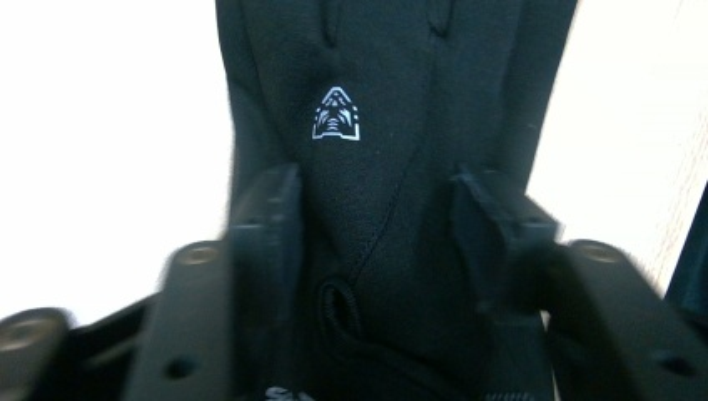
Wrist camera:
viewer distance to the surface at 652,40 (m) = 0.127
camera-to-surface at 576,182 distance (m) = 0.122
the surface at 336,32 range from camera (m) = 0.099
3D dist the surface at 167,117 to the surface at 144,278 (m) = 0.049
the surface at 167,117 depth estimate (m) = 0.111
